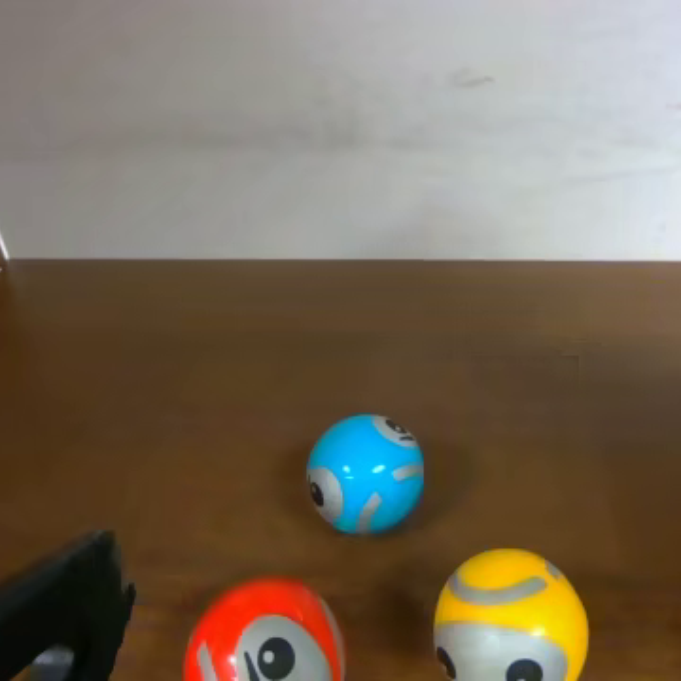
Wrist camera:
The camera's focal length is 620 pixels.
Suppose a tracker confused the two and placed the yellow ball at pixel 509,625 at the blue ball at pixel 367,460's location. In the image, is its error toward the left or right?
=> Left.
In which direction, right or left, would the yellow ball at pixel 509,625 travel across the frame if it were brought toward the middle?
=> Left.
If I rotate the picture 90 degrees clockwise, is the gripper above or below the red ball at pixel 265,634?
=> Below.
